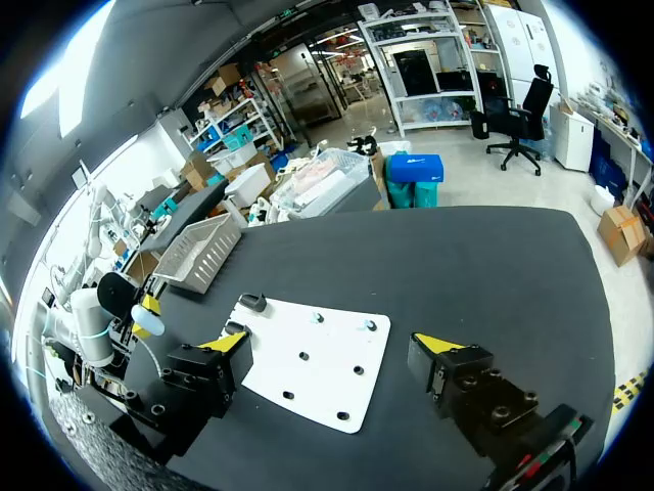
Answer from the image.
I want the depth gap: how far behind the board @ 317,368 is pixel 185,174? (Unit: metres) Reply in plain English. Just about 2.621 m.
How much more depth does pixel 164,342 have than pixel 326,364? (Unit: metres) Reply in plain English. By about 0.176 m.
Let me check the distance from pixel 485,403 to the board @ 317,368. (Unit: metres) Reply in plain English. Around 0.247 m, point to point.
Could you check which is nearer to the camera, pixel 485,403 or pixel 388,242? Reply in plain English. Pretty sure it's pixel 485,403.
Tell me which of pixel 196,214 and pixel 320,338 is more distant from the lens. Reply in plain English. Probably pixel 196,214.
